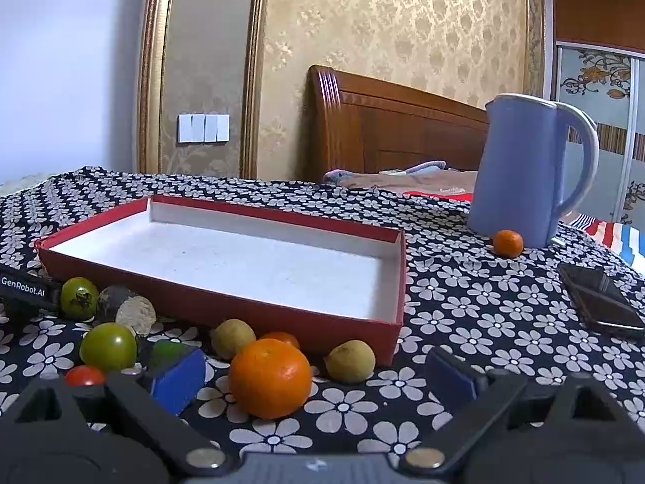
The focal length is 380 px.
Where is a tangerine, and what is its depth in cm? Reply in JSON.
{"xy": [270, 377], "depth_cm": 17.4}
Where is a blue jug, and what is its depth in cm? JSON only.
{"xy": [521, 173], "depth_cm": 49.3}
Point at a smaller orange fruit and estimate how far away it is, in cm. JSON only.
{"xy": [508, 242], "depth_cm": 45.0}
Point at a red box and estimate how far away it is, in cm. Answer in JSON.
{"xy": [305, 316], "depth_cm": 22.9}
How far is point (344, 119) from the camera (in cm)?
137.4
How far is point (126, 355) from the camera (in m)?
0.185
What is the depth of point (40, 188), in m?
0.659
